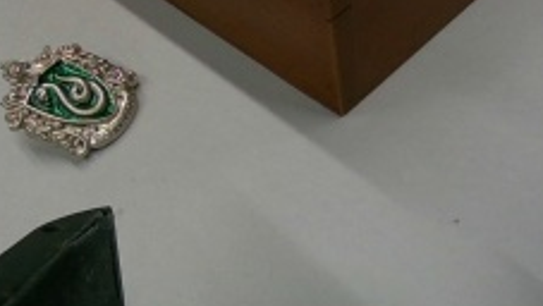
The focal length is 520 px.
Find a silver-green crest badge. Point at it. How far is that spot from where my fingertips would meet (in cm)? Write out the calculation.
Where the fingertips would meet: pixel (360, 218), depth ≈ 11.2 cm
Silver-green crest badge: pixel (68, 101), depth ≈ 14.9 cm
Ahead = object depth - fingertip depth = 14.9 - 11.2 = 3.7 cm
Right of the fingertips ≈ -8.1 cm
Down from the fingertips ≈ -3.2 cm
Total distance = √(ahead² + right² + down²) = √(3.7² + (-8.1)² + (-3.2)²) = 9.5 cm
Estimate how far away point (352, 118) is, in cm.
14.6
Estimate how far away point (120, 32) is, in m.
0.177
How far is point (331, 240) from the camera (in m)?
0.127
